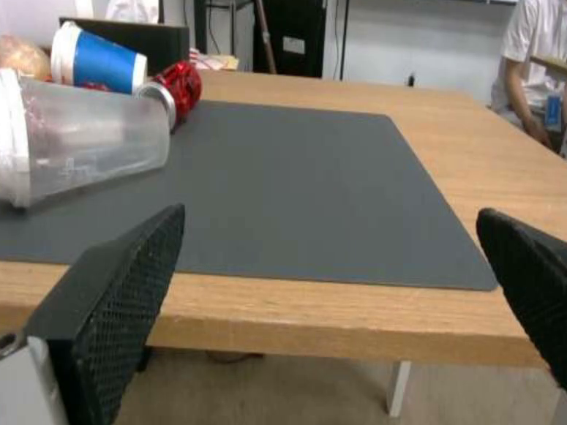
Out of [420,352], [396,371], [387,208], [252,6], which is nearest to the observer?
[420,352]

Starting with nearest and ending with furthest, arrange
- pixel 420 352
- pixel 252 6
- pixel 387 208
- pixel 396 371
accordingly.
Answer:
pixel 420 352 < pixel 387 208 < pixel 396 371 < pixel 252 6

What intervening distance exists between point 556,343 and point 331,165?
1.118ft

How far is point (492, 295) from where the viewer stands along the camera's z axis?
249mm

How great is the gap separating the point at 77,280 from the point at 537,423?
1364 millimetres

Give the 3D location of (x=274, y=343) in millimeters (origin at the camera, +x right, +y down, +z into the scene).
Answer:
(-5, 62, 227)

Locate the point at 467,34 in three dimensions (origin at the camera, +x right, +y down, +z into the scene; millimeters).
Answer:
(1460, -1061, 2709)

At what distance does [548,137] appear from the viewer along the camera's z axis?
5.353 ft

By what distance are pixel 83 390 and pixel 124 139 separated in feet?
0.997

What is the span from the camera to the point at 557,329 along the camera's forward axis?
0.276 feet

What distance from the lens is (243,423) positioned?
3.377 ft

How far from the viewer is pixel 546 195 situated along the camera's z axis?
379 millimetres

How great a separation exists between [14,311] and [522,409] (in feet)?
4.387

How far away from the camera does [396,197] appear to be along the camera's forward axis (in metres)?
0.362

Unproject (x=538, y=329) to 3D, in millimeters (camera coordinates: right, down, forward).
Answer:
(68, 23, 92)

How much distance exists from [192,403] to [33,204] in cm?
86.1

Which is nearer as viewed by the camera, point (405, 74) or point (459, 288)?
point (459, 288)

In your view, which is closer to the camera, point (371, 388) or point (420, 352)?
point (420, 352)

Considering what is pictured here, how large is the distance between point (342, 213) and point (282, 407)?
86.4cm

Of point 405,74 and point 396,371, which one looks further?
point 405,74

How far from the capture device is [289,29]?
8.695ft

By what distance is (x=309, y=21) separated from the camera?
2621 millimetres

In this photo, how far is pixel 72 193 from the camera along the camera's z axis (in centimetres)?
34.0
